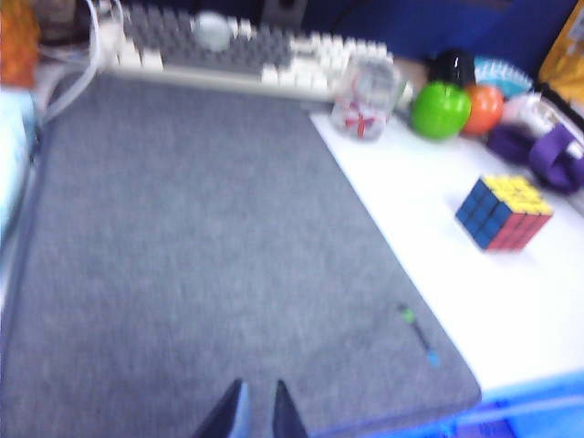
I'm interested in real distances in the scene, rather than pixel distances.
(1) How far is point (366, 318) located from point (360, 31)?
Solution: About 57.8 cm, straight-line.
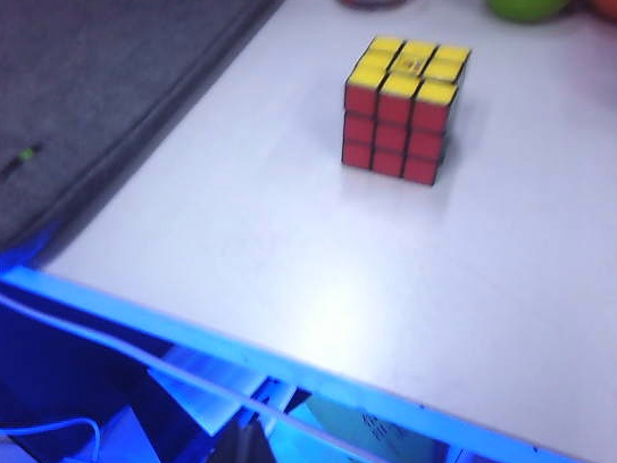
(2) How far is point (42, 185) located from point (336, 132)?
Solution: About 17.7 cm, straight-line.
